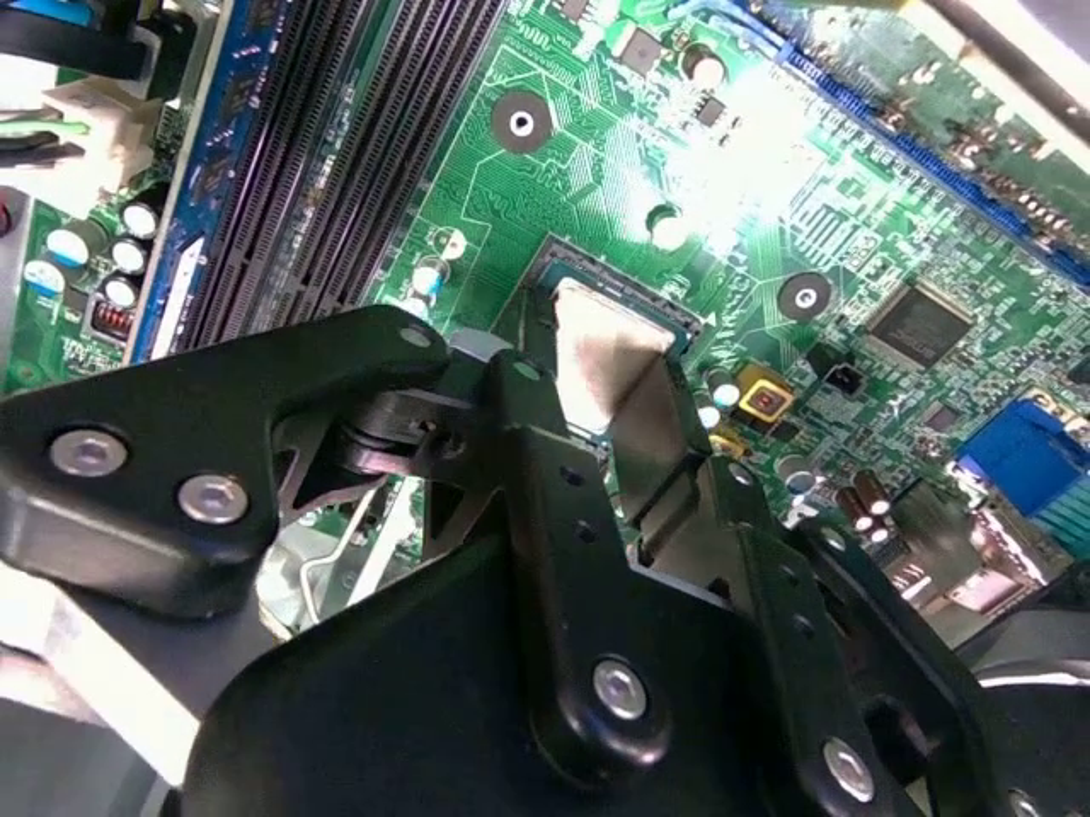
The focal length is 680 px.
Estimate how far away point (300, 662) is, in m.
0.059
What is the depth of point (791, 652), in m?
0.081
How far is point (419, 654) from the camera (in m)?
0.064
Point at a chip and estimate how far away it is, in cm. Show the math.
Position in the image: (917, 324)
Edge pixels: (897, 356), (941, 298)
Span in the image = sqrt((941 - 897)**2 + (356 - 298)**2) = 73 px
Real span ~ 1.6 cm
Depth = focal length * real span / span in the image = 680 * 1.6 / 73 = 14.9 cm
